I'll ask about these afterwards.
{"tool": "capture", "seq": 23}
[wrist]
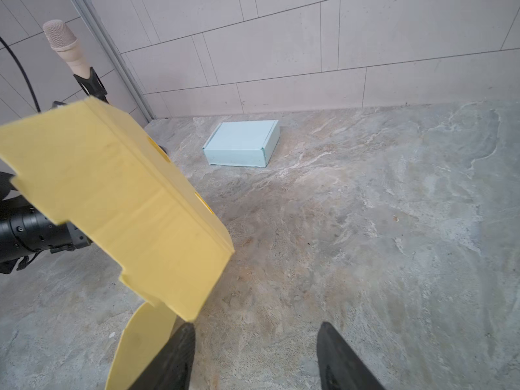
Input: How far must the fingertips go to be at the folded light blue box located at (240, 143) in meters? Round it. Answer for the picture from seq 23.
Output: Around 0.43 m to the folded light blue box located at (240, 143).
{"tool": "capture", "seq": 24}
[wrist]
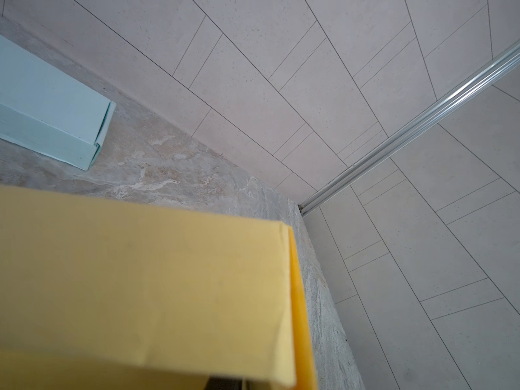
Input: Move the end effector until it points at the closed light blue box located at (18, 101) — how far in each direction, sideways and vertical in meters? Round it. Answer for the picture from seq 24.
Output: 0.24 m left and 0.08 m up.
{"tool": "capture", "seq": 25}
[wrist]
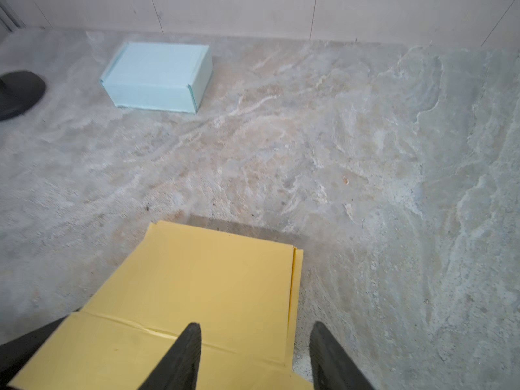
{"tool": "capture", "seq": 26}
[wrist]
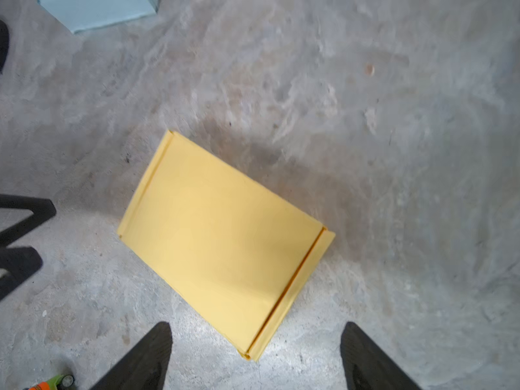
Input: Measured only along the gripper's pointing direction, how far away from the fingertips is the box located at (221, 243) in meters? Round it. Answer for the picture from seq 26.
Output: 0.08 m forward.
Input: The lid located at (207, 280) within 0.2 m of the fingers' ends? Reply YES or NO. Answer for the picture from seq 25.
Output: YES
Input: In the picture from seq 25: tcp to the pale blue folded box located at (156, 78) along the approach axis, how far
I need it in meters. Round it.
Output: The pale blue folded box located at (156, 78) is 0.33 m ahead.
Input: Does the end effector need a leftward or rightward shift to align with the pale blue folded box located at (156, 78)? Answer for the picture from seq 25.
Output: From what I can see, left.
